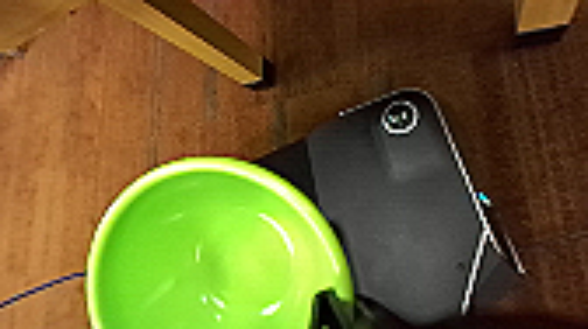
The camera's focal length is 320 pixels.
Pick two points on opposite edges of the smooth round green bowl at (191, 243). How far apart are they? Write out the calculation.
True span ≈ 11.5 cm
Endpoints: (92, 243), (337, 243)
Apparent span = 337 − 92 = 245 px
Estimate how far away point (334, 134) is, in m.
0.557
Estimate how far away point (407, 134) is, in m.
0.486
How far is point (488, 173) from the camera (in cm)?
66.6
